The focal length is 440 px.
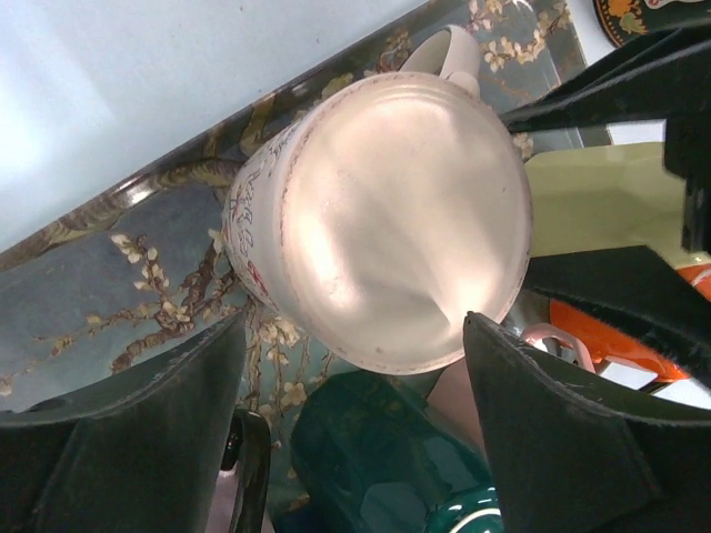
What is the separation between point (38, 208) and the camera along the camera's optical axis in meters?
0.193

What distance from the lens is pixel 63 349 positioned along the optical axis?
20.0 cm

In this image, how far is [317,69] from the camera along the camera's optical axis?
23.3cm

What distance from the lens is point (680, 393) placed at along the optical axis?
1.457ft

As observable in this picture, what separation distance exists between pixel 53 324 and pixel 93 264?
3.2cm

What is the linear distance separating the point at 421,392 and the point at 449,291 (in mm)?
155

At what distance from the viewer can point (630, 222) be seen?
0.245m

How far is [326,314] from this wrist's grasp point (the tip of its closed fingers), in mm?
17

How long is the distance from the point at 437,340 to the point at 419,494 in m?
0.067

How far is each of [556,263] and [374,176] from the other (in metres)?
0.124

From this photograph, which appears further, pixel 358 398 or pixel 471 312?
pixel 358 398

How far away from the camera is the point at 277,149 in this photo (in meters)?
0.142

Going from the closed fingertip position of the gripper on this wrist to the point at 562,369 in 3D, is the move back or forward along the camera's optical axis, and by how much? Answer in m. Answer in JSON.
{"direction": "back", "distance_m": 0.056}

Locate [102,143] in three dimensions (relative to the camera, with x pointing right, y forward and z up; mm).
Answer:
(-120, 201, 59)

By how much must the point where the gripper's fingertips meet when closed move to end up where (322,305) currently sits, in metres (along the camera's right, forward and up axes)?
(-0.009, -0.015, 0.006)

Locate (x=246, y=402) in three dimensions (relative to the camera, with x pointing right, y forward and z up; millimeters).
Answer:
(-63, 240, -74)

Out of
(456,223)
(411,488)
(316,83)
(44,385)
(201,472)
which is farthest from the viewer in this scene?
(316,83)

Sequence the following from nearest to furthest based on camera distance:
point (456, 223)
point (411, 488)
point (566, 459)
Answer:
point (566, 459), point (456, 223), point (411, 488)

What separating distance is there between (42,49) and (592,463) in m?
0.247

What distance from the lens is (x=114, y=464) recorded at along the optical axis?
0.071 meters

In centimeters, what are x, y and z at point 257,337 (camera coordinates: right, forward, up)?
(-5.6, 23.8, -3.7)

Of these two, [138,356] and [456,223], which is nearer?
[456,223]

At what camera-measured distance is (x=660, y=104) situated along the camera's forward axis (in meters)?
0.139

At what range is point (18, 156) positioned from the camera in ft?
0.616

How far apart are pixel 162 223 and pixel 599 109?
194 mm

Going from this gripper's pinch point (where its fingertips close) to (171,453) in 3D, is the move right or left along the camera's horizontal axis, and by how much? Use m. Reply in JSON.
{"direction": "left", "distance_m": 0.038}

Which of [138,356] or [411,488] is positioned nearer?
[411,488]
